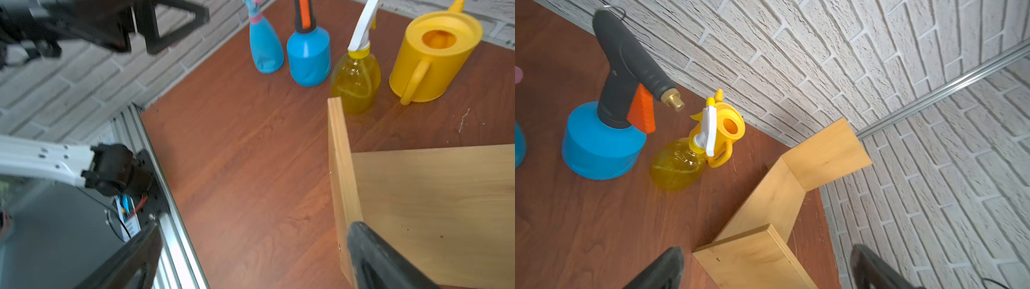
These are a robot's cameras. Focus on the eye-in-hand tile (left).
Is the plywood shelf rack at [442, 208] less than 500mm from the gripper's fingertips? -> Yes
